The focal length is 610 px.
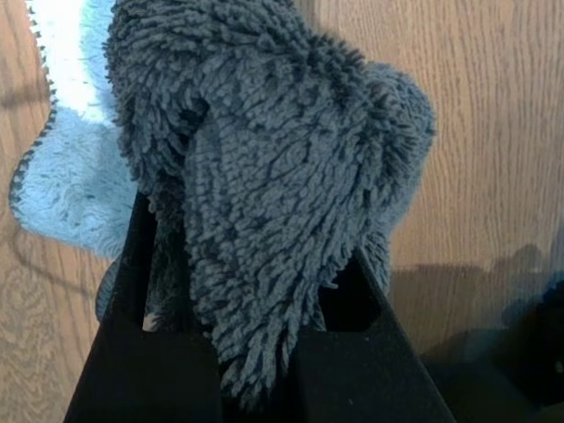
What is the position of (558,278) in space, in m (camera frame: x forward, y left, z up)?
(0.586, -0.238, -0.058)

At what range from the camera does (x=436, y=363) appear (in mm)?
614

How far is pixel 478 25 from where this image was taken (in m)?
0.467

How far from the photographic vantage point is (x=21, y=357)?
0.553m

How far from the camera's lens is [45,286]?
1.707ft

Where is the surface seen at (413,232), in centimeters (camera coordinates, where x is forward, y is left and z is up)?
(54.4, -10.9, -1.8)

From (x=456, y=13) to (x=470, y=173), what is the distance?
0.132m

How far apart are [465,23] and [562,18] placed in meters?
0.070

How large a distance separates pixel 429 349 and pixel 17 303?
1.262 feet

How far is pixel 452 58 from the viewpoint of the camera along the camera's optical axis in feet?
1.562

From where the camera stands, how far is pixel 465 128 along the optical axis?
0.505 metres

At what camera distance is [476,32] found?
46.9cm

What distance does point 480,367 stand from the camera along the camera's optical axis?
0.575 m

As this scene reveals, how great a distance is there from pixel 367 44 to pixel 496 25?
0.094 m

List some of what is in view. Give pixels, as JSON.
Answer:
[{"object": "cloth", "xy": [258, 140]}]
